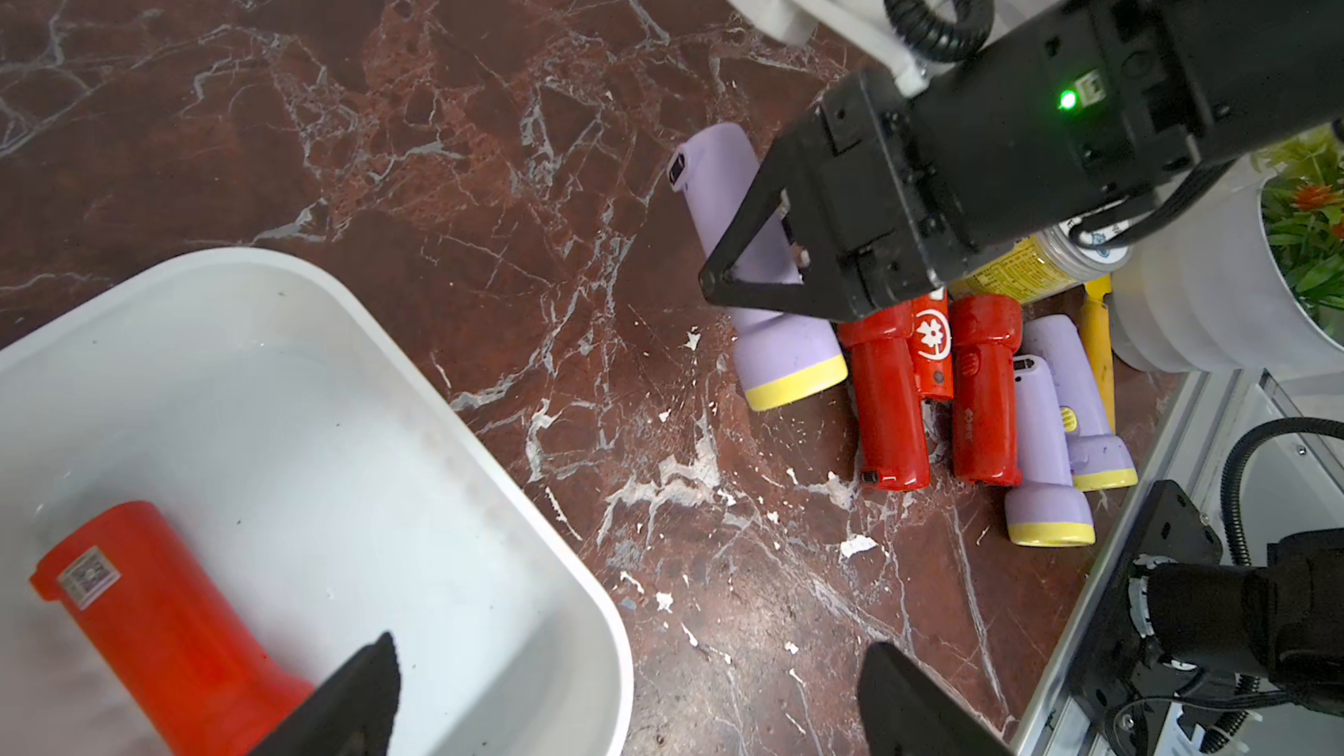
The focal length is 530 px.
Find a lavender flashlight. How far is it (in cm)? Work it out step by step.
Position in the image: (1045, 503)
Edges: (1027, 355), (1052, 546)
Size in the image = sqrt((1052 - 1027)**2 + (546 - 355)**2) = 193 px
Real size ~ 12.2 cm
Depth = focal length * real size / size in the image = 530 * 12.2 / 193 = 33.5 cm
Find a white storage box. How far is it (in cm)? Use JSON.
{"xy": [222, 395], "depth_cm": 24.5}
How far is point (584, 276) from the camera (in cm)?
32.1
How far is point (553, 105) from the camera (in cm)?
34.3
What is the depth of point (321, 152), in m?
0.29
